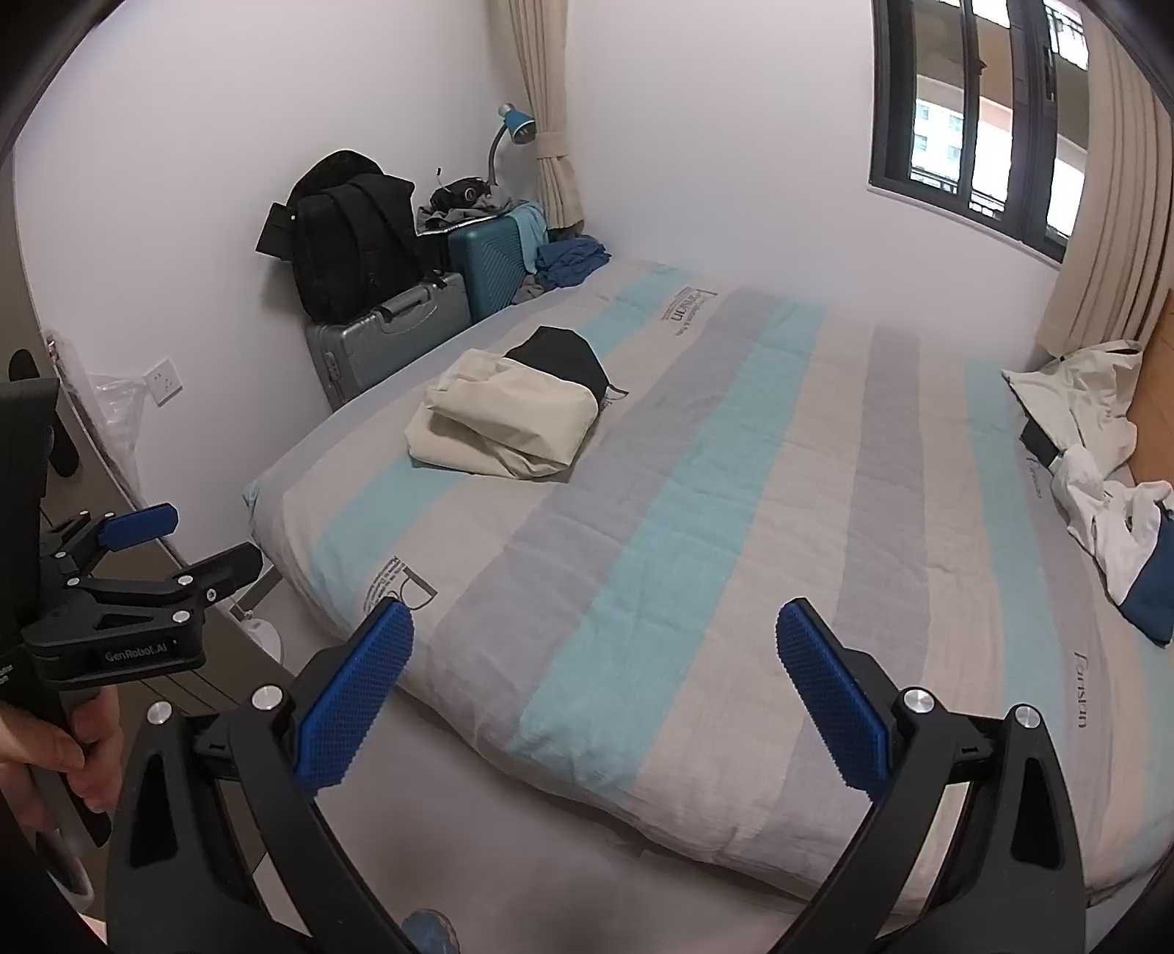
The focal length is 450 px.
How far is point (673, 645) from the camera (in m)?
0.481
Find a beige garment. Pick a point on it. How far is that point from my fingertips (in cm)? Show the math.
Where the fingertips would meet: pixel (605, 605), depth ≈ 12.9 cm
Beige garment: pixel (495, 415), depth ≈ 65.2 cm
Ahead = object depth − fingertip depth = 65.2 − 12.9 = 52.3 cm
Right of the fingertips ≈ -15.7 cm
Down from the fingertips ≈ -13.2 cm
Total distance = √(ahead² + right² + down²) = √(52.3² + (-15.7)² + (-13.2)²) = 56.2 cm
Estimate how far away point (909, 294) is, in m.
1.041
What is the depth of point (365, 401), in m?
0.899
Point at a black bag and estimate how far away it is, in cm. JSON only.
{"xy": [344, 227], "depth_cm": 85.6}
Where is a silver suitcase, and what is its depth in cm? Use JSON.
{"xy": [352, 356], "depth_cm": 97.3}
